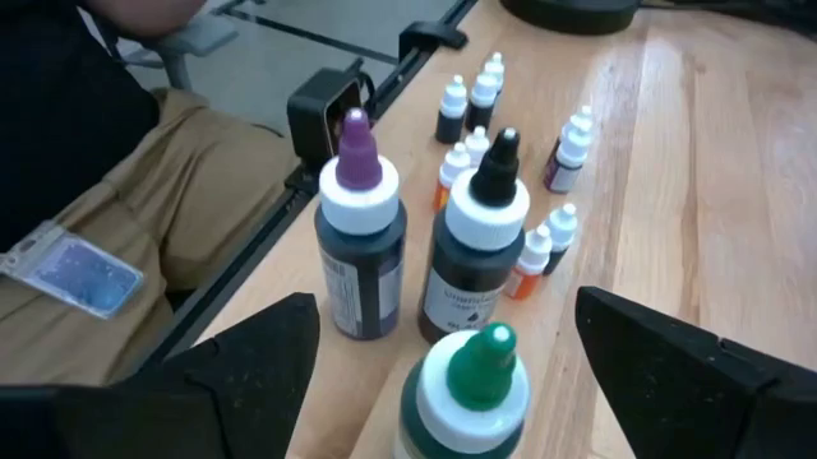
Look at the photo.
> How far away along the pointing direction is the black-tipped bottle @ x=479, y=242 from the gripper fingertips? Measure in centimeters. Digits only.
3.6
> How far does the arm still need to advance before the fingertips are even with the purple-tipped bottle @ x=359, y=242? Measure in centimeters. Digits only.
4.2
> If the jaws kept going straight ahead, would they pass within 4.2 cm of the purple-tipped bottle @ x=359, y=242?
yes
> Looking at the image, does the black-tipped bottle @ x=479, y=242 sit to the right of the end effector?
yes
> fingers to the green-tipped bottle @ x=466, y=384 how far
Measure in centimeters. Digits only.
2.3
